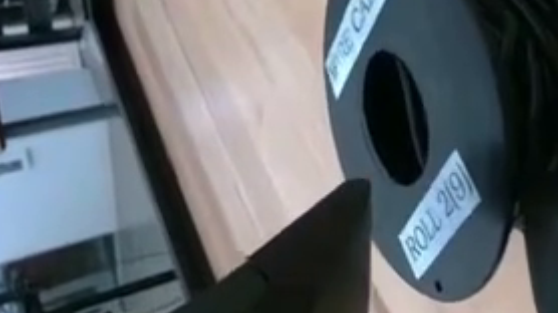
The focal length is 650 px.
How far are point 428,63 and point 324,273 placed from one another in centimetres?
5.2

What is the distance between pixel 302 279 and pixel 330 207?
0.83 inches

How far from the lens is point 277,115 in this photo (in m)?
0.293

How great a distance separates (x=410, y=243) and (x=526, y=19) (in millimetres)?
50

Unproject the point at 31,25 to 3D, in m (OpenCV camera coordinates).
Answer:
(-1.205, -0.661, 3.431)

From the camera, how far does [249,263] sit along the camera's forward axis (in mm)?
74

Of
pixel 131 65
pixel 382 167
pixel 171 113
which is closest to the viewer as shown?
pixel 382 167

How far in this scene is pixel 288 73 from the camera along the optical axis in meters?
0.270

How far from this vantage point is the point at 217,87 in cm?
37.2

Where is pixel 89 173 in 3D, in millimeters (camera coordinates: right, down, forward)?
(-1453, 116, 5504)

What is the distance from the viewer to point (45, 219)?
5.544 metres

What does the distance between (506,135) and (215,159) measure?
32.8cm

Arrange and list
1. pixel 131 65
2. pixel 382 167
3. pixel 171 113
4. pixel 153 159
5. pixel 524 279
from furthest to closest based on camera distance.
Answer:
pixel 131 65 → pixel 153 159 → pixel 171 113 → pixel 524 279 → pixel 382 167

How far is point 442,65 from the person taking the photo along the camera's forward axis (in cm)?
10.4

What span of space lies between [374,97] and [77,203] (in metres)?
5.663

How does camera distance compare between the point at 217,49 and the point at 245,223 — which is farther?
the point at 245,223

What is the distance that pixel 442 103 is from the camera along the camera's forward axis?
107mm

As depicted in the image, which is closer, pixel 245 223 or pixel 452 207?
pixel 452 207

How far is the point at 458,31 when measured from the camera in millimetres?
98

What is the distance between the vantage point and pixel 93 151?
543.8 cm

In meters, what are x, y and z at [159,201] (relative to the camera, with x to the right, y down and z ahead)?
(-0.088, 0.033, 0.531)
